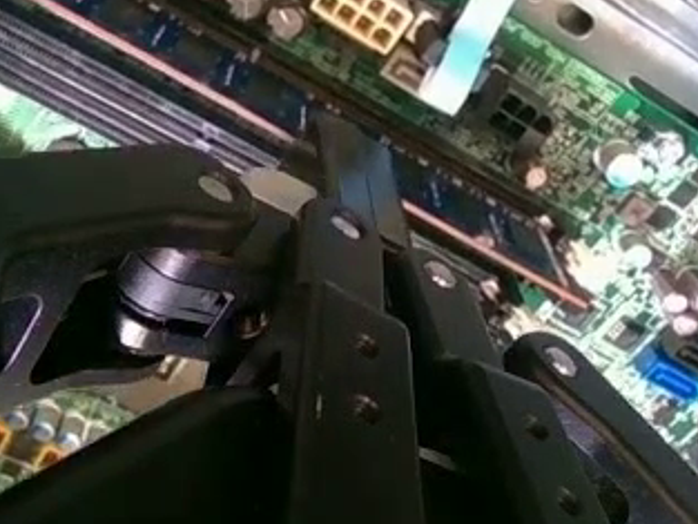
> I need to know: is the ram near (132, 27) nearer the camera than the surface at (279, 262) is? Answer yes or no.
no
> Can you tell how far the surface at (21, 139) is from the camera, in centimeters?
around 19.4 centimeters
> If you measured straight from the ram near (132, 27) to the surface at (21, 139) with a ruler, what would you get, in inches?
around 2.1 inches
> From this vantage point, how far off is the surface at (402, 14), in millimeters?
around 173 millimeters
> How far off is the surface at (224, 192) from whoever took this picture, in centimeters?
around 11.4 centimeters
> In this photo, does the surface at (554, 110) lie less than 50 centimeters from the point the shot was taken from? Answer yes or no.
yes
